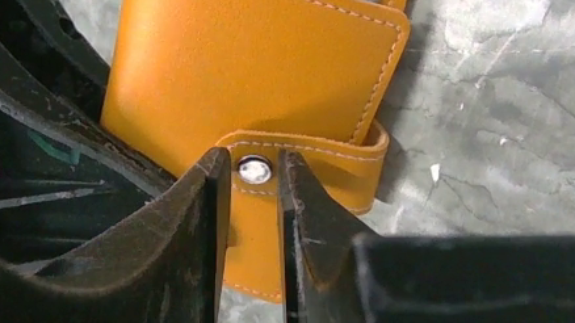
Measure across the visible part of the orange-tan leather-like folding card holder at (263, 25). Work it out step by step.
Real span: about 7.7 cm
Edges: (109, 82), (384, 133)
Span in pixels = sqrt((384 - 109)^2 + (133 - 82)^2) = 280 px
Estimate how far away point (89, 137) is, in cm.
15.7
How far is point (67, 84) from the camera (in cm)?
17.1
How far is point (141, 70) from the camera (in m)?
0.15
